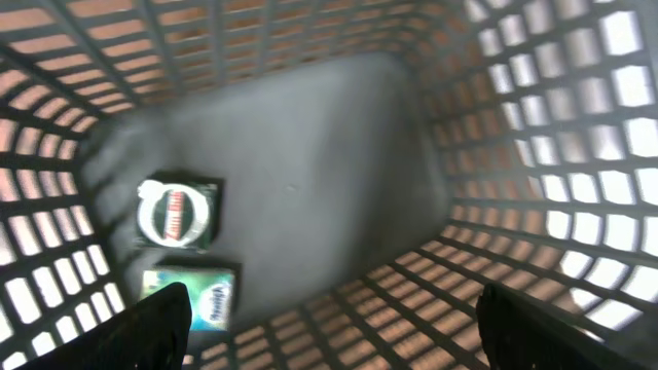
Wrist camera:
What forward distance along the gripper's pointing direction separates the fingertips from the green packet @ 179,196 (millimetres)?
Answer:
about 192 mm
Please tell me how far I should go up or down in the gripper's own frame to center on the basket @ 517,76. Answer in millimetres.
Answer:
up: 31 mm
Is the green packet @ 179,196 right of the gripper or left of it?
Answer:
left
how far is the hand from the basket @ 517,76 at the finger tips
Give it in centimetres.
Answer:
about 27.7 cm
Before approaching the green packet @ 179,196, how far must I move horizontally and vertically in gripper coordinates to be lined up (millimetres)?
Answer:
left: 136 mm, down: 68 mm
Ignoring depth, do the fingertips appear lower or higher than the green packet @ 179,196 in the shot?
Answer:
lower
